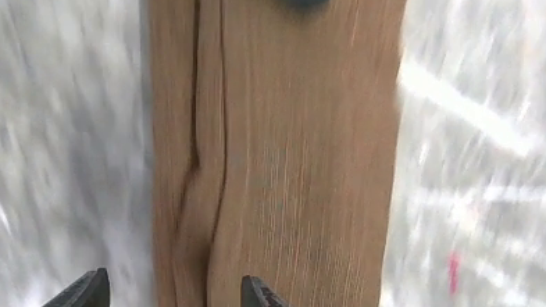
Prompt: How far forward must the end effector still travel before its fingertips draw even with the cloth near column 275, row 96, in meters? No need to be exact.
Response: In the pointing direction, the distance still to close between the jaws and the cloth near column 275, row 96 is 0.08 meters.

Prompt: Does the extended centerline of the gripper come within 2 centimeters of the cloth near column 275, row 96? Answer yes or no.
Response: No

